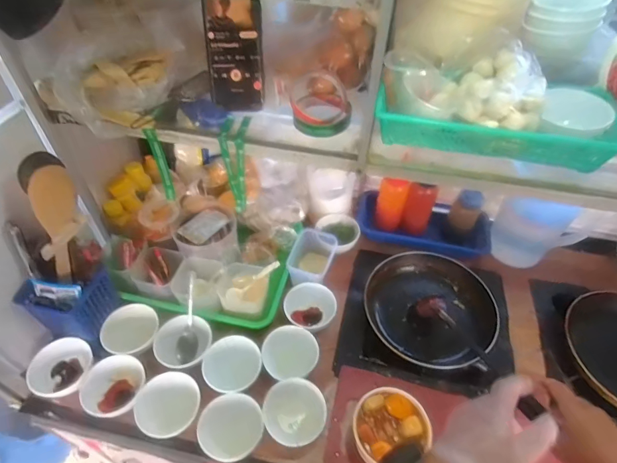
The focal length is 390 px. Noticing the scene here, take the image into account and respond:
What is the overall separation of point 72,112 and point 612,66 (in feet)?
2.302

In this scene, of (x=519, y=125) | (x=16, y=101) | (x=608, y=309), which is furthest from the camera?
(x=608, y=309)

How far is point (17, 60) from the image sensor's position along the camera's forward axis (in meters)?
0.518

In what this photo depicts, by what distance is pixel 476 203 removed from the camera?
0.794 meters

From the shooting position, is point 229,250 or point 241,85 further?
point 229,250

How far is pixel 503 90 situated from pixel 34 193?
589 mm

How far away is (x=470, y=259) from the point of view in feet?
2.702

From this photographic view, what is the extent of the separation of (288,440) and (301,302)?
24.0cm

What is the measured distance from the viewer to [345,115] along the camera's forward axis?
1.862ft

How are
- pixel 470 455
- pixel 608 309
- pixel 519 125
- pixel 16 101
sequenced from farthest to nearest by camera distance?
pixel 608 309, pixel 16 101, pixel 519 125, pixel 470 455

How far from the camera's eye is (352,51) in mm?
568

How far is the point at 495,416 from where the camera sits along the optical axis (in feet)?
1.333

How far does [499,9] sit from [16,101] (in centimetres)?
64.5

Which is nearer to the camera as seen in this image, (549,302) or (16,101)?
(16,101)

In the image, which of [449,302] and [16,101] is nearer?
[16,101]

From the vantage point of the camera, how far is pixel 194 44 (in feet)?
2.055

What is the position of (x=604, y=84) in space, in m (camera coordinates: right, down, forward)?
(0.390, -0.194, 0.514)

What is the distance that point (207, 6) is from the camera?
1.652 ft

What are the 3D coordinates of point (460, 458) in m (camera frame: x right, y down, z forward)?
(0.148, 0.222, 0.380)

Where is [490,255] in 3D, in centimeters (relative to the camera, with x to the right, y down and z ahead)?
(38.7, 5.0, 82.7)

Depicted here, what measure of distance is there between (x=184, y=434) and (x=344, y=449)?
253 mm

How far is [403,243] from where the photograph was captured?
2.735ft

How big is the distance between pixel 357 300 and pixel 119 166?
55.7 cm
